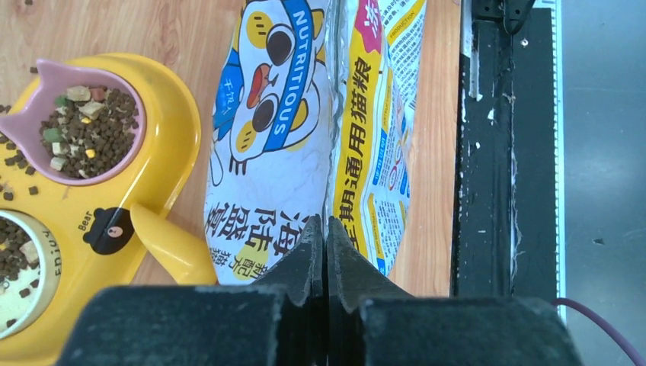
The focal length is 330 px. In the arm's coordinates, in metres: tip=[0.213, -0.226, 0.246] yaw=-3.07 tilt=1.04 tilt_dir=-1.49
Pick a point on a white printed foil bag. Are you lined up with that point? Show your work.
White printed foil bag: pixel (272, 142)
Going straight down, the gripper lands at: (328, 231)
Gap right in the picture ≈ -0.033 m
Gap up in the picture ≈ 0.048 m
Picture right, in the arm's axes = (cos(yaw), sin(yaw)) = (cos(-3.07), sin(-3.07)) = (-0.997, -0.072)
Picture up, in the arm's axes = (-sin(yaw), cos(yaw)) = (0.072, -0.997)
Move = gap right × picture right + gap up × picture up = -0.033 × (-0.997, -0.072) + 0.048 × (0.072, -0.997) = (0.036, -0.045) m
Target = tip + move = (0.213, -0.226) + (0.036, -0.045) = (0.249, -0.271) m
Length of the move = √(0.036² + (-0.045)²) = 0.058 m
Lined up (within 0.02 m)? 0.058 ≥ 0.02, so no
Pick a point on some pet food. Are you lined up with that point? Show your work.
Pet food: pixel (88, 136)
Going straight down, the gripper lands at: (328, 231)
Gap right in the picture ≈ -0.260 m
Gap up in the picture ≈ 0.097 m
Picture right, in the arm's axes = (cos(yaw), sin(yaw)) = (cos(-3.07), sin(-3.07)) = (-0.997, -0.072)
Picture up, in the arm's axes = (-sin(yaw), cos(yaw)) = (0.072, -0.997)
Move = gap right × picture right + gap up × picture up = -0.260 × (-0.997, -0.072) + 0.097 × (0.072, -0.997) = (0.266, -0.078) m
Target = tip + move = (0.213, -0.226) + (0.266, -0.078) = (0.479, -0.304) m
Length of the move = √(0.266² + (-0.078)²) = 0.277 m
Lined up (within 0.02 m)? 0.277 ≥ 0.02, so no
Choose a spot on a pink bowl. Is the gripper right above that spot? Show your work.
Pink bowl: pixel (61, 76)
Going straight down, the gripper lands at: (328, 231)
Gap right in the picture ≈ -0.287 m
Gap up in the picture ≈ 0.159 m
Picture right, in the arm's axes = (cos(yaw), sin(yaw)) = (cos(-3.07), sin(-3.07)) = (-0.997, -0.072)
Picture up, in the arm's axes = (-sin(yaw), cos(yaw)) = (0.072, -0.997)
Move = gap right × picture right + gap up × picture up = -0.287 × (-0.997, -0.072) + 0.159 × (0.072, -0.997) = (0.298, -0.138) m
Target = tip + move = (0.213, -0.226) + (0.298, -0.138) = (0.511, -0.364) m
Length of the move = √(0.298² + (-0.138)²) = 0.328 m
Lined up (within 0.02 m)? 0.328 ≥ 0.02, so no
